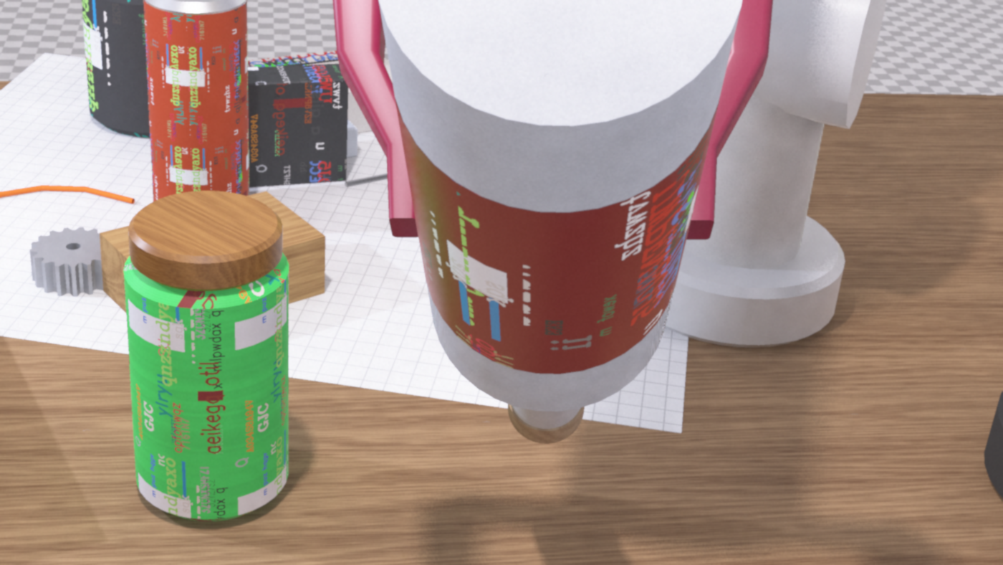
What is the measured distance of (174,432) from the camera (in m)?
0.590

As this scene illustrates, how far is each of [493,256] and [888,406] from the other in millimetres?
421

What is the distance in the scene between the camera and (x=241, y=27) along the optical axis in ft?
2.579

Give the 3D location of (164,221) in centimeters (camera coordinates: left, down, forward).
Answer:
(12.9, -2.3, 57.6)

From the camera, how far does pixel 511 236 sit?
346mm

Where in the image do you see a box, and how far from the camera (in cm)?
[297,125], 87.4 cm

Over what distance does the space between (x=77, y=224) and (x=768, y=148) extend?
0.380 meters

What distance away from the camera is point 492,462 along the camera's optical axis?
66.8 centimetres

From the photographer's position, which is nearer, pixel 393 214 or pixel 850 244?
pixel 393 214

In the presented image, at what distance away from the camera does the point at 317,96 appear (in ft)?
2.852

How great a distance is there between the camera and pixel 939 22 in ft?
10.434

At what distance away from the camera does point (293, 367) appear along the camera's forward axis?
72.2cm

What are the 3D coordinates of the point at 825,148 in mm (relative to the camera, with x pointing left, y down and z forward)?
(-216, -89, 998)

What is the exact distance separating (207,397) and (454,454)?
0.133m

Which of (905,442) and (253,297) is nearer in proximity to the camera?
(253,297)

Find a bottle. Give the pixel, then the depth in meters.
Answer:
(554,183), 0.317 meters

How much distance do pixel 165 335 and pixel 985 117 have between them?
69.9cm

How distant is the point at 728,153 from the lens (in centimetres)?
74.3

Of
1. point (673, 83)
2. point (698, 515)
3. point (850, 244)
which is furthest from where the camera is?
point (850, 244)
